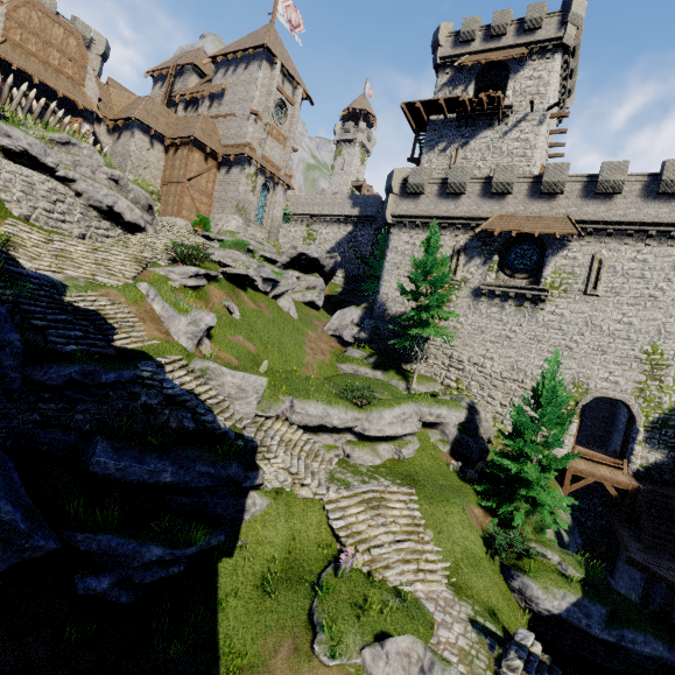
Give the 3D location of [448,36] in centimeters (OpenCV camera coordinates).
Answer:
(976, -2636, 3340)

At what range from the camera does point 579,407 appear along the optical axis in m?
22.1

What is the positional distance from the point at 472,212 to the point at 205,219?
68.3ft

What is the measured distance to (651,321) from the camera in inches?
824

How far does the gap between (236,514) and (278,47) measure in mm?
39179

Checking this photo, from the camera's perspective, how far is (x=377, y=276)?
4390 centimetres

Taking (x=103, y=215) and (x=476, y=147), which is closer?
(x=103, y=215)

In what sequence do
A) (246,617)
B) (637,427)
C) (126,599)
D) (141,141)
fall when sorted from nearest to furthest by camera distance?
1. (126,599)
2. (246,617)
3. (637,427)
4. (141,141)

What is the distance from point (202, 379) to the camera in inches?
589

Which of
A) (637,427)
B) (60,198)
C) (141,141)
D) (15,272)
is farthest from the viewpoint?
(141,141)

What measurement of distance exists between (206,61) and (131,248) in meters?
24.5

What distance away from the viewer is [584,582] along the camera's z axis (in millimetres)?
13622

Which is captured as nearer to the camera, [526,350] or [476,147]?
[526,350]

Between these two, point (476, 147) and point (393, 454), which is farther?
point (476, 147)

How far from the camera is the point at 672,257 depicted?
2073cm

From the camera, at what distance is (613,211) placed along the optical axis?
72.0 feet

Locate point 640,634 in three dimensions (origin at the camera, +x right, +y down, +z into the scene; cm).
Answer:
(1028, 1008, 1204)

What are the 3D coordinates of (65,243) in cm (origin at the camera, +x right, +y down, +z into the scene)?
(-1250, -433, 1769)

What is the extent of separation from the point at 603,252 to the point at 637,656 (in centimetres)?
1983

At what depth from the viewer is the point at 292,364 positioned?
864 inches

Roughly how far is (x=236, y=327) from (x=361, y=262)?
90.3 ft

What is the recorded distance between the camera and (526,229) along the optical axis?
23.5 metres

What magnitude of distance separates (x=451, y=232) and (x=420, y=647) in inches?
961
